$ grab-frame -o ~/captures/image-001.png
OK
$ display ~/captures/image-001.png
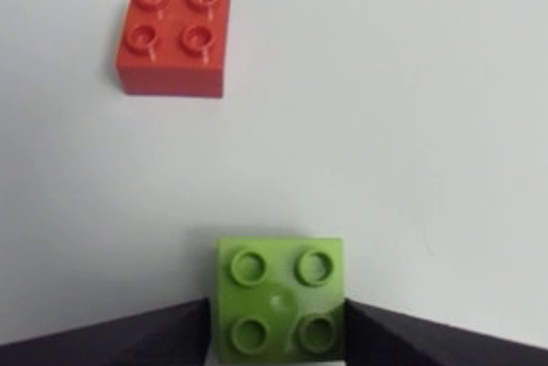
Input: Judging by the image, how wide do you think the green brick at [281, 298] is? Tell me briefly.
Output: Looks like 3 centimeters.
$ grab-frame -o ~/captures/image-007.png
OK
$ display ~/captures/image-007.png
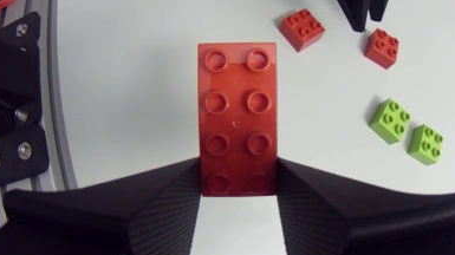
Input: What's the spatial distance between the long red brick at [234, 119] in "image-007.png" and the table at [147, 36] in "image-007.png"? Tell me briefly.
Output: Close to 18 centimeters.
